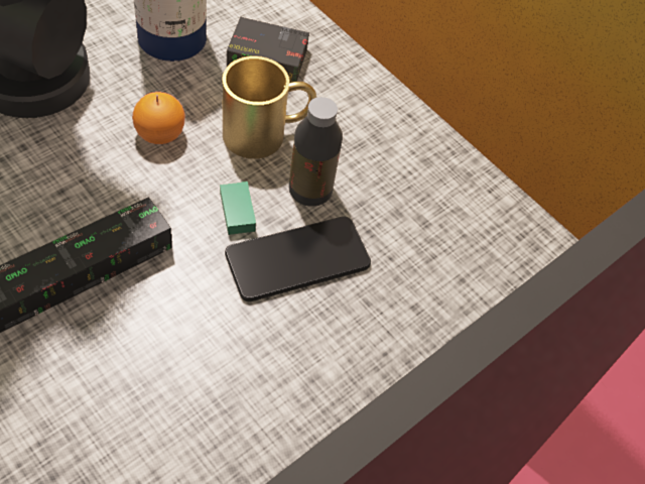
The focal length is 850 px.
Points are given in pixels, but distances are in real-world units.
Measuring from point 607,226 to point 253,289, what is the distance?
0.497 meters

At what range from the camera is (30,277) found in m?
0.830

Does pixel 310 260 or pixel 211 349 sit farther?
pixel 310 260

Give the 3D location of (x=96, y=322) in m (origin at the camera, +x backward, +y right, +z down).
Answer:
(-0.853, -0.227, 0.080)

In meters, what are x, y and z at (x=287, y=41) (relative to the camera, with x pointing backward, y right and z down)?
(-1.067, -0.044, -0.252)

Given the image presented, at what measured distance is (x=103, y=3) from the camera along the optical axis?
3.650 ft

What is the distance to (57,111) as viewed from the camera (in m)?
0.994

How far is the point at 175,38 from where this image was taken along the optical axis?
103.7 centimetres

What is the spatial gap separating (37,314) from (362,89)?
0.484 metres

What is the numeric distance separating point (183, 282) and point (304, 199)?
16.8 cm

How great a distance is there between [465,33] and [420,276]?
432mm

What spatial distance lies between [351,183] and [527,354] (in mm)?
555

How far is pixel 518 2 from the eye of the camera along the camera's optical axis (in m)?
1.082

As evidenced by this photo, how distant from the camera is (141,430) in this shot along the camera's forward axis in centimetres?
79.5

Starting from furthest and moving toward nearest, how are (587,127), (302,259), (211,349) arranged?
(587,127)
(302,259)
(211,349)

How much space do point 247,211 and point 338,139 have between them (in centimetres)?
12.9

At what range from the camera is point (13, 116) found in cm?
98.4

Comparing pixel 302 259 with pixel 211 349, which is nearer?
pixel 211 349

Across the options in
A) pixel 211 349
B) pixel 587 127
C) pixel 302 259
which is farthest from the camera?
pixel 587 127

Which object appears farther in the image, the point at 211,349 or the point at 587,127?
the point at 587,127

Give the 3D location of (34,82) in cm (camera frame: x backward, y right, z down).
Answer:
(-97.7, -33.1, -18.4)

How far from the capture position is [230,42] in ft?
3.462

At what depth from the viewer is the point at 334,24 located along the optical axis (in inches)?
44.77
